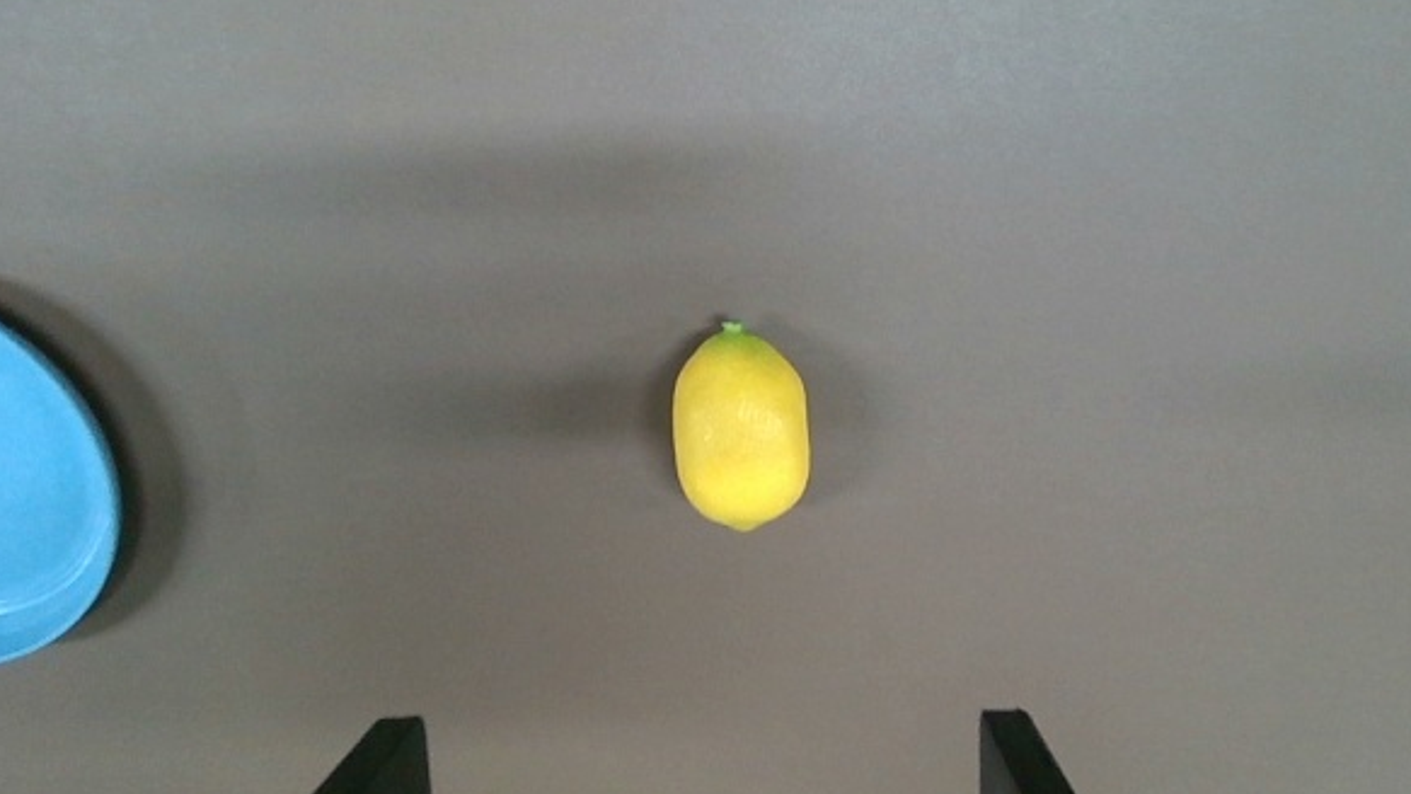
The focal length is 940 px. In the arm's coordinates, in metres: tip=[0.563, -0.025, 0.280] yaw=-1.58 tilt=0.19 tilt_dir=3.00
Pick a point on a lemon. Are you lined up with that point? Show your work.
Lemon: at (739, 403)
Where the gripper would land: (751, 349)
Error right in the image ≈ -0.005 m
Error up in the image ≈ -0.018 m
Image right, in the arm's axes = (cos(yaw), sin(yaw)) = (cos(-1.58), sin(-1.58)) = (-0.009, -1.000)
Image up, in the arm's axes = (-sin(yaw), cos(yaw)) = (1.000, -0.009)
Move = error right × image right + error up × image up = -0.005 × (-0.009, -1.000) + (-0.018) × (1.000, -0.009) = (-0.018, 0.005) m
Goal = tip + move = (0.563, -0.025) + (-0.018, 0.005) = (0.545, -0.020) m
Distance to move = √((-0.018)² + 0.005²) = 0.019 m
Lined up (within 0.02 m)? 0.019 < 0.02, so yes
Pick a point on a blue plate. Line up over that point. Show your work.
Blue plate: at (54, 495)
Where the gripper would land: (751, 349)
Error right in the image ≈ -0.339 m
Error up in the image ≈ -0.077 m
Image right, in the arm's axes = (cos(yaw), sin(yaw)) = (cos(-1.58), sin(-1.58)) = (-0.009, -1.000)
Image up, in the arm's axes = (-sin(yaw), cos(yaw)) = (1.000, -0.009)
Move = error right × image right + error up × image up = -0.339 × (-0.009, -1.000) + (-0.077) × (1.000, -0.009) = (-0.074, 0.340) m
Goal = tip + move = (0.563, -0.025) + (-0.074, 0.340) = (0.489, 0.315) m
Distance to move = √((-0.074)² + 0.340²) = 0.348 m
Lined up to begin with (within 0.02 m)? 0.348 ≥ 0.02, so no
